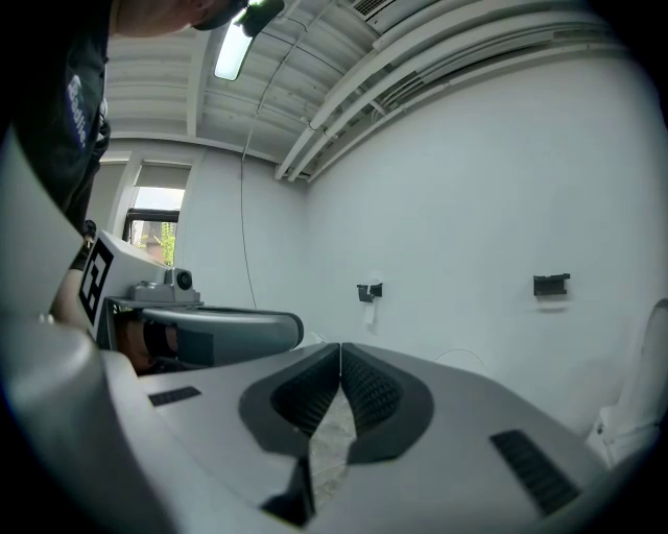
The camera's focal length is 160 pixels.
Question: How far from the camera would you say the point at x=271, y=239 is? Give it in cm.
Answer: approx. 183.0 cm

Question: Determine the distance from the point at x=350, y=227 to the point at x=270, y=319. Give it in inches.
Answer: approx. 57.3 in

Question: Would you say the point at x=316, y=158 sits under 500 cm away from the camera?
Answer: yes

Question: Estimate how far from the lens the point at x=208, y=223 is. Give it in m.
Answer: approx. 1.401 m

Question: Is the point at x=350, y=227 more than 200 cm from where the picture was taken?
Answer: no

